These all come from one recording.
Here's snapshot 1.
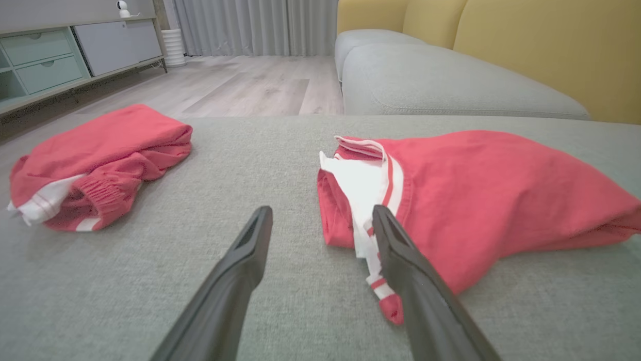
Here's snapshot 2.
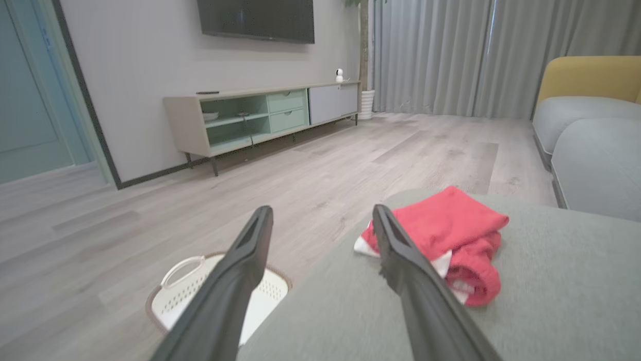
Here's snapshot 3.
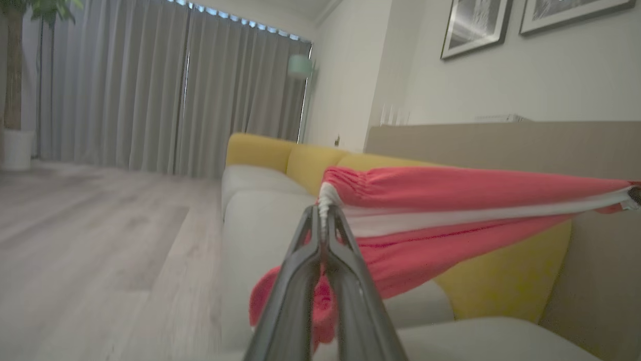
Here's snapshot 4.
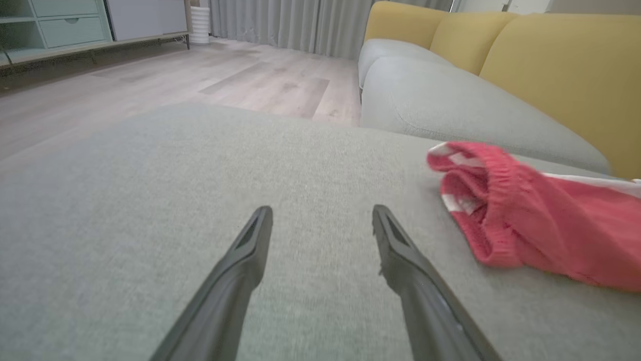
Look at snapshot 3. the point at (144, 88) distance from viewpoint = 2.93 meters
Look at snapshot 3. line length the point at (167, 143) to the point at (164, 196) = 1.20 meters
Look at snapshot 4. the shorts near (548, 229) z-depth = 0.17 meters
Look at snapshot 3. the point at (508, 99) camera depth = 1.24 meters
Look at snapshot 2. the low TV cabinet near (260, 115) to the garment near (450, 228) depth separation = 1.58 meters
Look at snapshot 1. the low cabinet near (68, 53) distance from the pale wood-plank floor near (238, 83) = 1.07 meters
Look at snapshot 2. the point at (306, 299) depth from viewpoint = 0.26 meters
